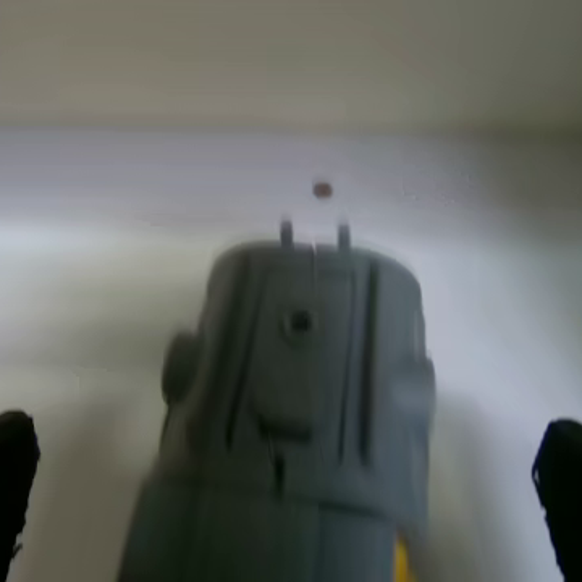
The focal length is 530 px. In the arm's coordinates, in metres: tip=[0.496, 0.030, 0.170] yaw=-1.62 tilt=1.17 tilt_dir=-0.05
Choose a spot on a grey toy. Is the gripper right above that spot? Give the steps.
Grey toy: pixel (301, 324)
Where the gripper would land: (256, 486)
Offset right in the picture: about 0.008 m
Offset up in the picture: about 0.016 m
Picture right, in the arm's axes = (cos(yaw), sin(yaw)) = (cos(-1.62), sin(-1.62)) = (-0.049, -0.999)
Picture up, in the arm's axes = (-sin(yaw), cos(yaw)) = (0.999, -0.049)
Move = offset right * picture right + offset up * picture up = 0.008 * (-0.049, -0.999) + 0.016 * (0.999, -0.049) = (0.016, -0.009) m
Goal = tip + move = (0.496, 0.030) + (0.016, -0.009) = (0.512, 0.021) m
Length of the move = sqrt(0.016^2 + (-0.009)^2) = 0.018 m
Lined up (within 0.02 m)? 0.018 < 0.02, so yes
